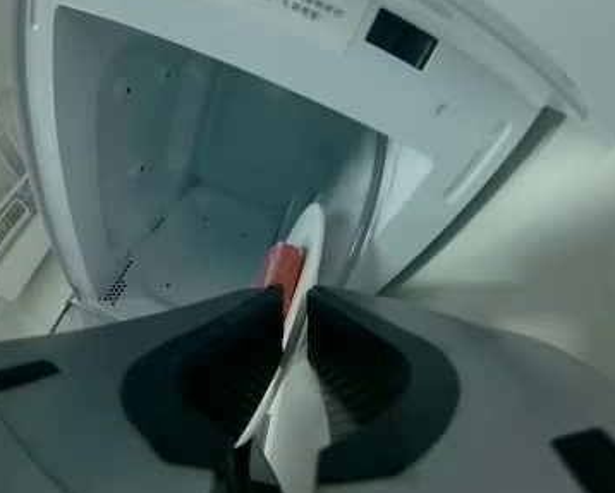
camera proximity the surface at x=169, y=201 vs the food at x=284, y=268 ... The food at x=284, y=268.
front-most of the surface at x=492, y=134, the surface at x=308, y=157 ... The surface at x=492, y=134.
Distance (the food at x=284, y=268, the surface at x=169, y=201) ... 27.6 centimeters.
